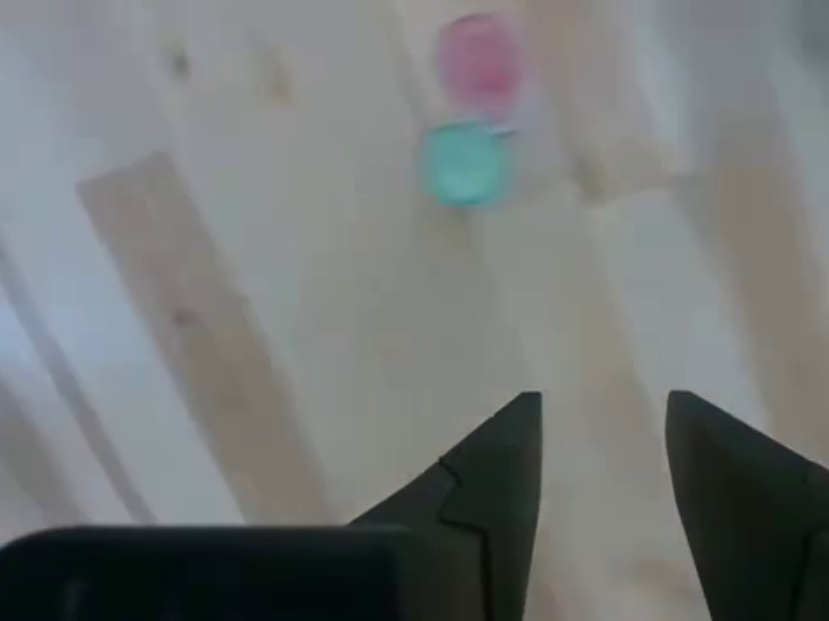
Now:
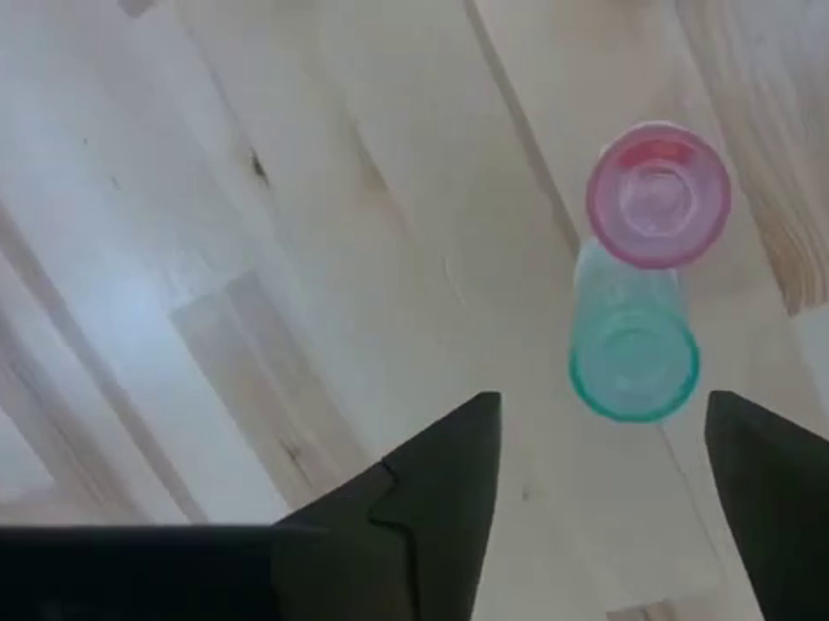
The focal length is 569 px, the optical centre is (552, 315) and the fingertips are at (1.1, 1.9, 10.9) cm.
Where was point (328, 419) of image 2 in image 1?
[214, 284]
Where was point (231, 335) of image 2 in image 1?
[138, 210]
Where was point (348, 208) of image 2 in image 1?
[257, 102]
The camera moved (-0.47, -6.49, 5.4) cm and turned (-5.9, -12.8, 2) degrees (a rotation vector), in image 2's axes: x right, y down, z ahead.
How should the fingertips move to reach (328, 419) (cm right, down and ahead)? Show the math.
Same point in image 1: (214, 284)
Lens distortion: small
Corrected for the turn = (214, 284) rotated by (5.9, 12.8, -2) degrees = (364, 239)
Shift in y = 239 − 419 = -180 px
Pixels from centre = 239 − 315 = -76 px
Depth = (focal length × move down − pixels from centre × move ahead) ÷ shift = (569 × (-6.49) − (-76) × 5.4) ÷ (-180) = (-3692.81 − (-410.4)) ÷ (-180) = -3282.41 ÷ (-180) = 18.2 cm
Right of the camera = (x − centre x) × depth ÷ focal length = (328 − 552) × 18.2 ÷ 569 = -7.2 cm
Down from the camera = (y − centre y) × depth ÷ focal length = (419 − 315) × 18.2 ÷ 569 = 3.3 cm
From the fingertips = (right, down, depth) − fingertips = (-7.2, 3.3, 18.2) − (1.1, 1.9, 10.9) = (-8.3, 1.4, 7.3) cm
Is that point where the fingertips would close? no
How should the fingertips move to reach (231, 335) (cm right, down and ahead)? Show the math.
Same point in image 1: (138, 210)
Lens distortion: small
Corrected for the turn = (138, 210) rotated by (5.9, 12.8, -2) degrees = (298, 176)
Shift in y = 176 − 335 = -159 px
Pixels from centre = 176 − 315 = -139 px
Depth = (focal length × move down − pixels from centre × move ahead) ÷ shift = (569 × (-6.49) − (-139) × 5.4) ÷ (-159) = (-3692.81 − (-750.6)) ÷ (-159) = -2942.21 ÷ (-159) = 18.5 cm
Right of the camera = (x − centre x) × depth ÷ focal length = (231 − 552) × 18.5 ÷ 569 = -10.4 cm
Down from the camera = (y − centre y) × depth ÷ focal length = (335 − 315) × 18.5 ÷ 569 = 0.7 cm
From the fingertips = (right, down, depth) − fingertips = (-10.4, 0.7, 18.5) − (1.1, 1.9, 10.9) = (-11.5, -1.2, 7.6) cm
Is that point where the fingertips would close? no
